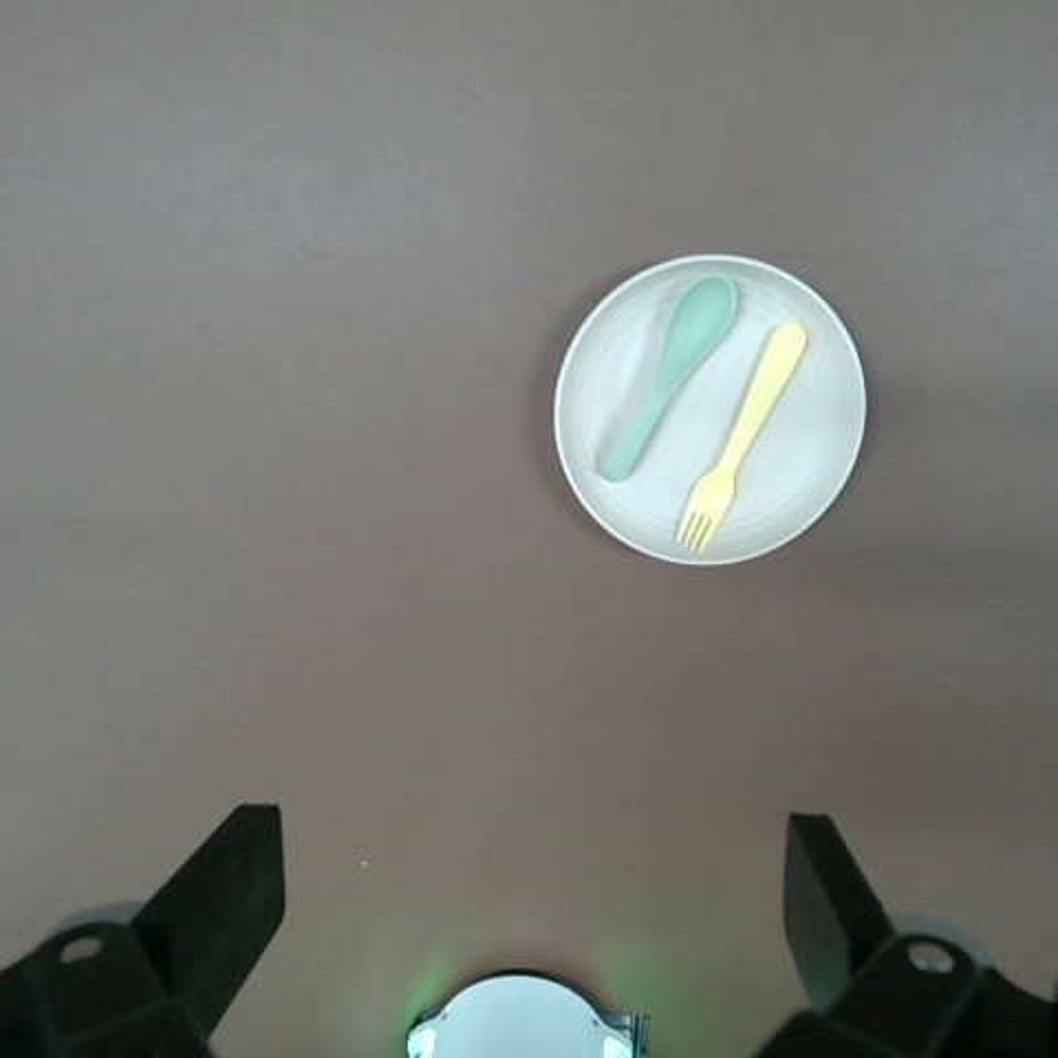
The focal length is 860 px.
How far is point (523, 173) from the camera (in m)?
0.530
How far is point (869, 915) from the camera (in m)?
0.117
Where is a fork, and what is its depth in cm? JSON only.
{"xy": [710, 497], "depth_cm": 57.7}
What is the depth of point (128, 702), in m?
0.633
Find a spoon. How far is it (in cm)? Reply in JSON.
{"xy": [706, 307], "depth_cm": 53.5}
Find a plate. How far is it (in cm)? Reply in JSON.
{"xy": [799, 461], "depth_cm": 57.5}
